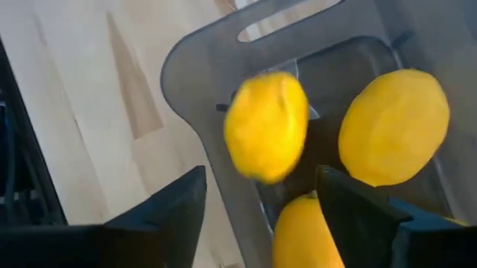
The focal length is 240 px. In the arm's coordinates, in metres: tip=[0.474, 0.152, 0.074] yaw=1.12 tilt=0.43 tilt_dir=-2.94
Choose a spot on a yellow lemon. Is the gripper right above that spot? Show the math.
Yellow lemon: at (393, 130)
Where the gripper would land: (272, 168)
Offset right in the image: about 0.060 m
Offset up in the image: about 0.020 m
Image right, in the arm's axes = (cos(yaw), sin(yaw)) = (cos(1.12), sin(1.12)) = (0.436, 0.900)
Image up, in the arm's axes = (-sin(yaw), cos(yaw)) = (-0.900, 0.436)
Move = offset right * image right + offset up * image up = 0.060 * (0.436, 0.900) + 0.020 * (-0.900, 0.436) = (0.008, 0.063) m
New position = tip + move = (0.474, 0.152) + (0.008, 0.063) = (0.482, 0.215) m
Distance to move = sqrt(0.008^2 + 0.063^2) = 0.064 m
Lined up (within 0.02 m)? 0.064 >= 0.02, so no
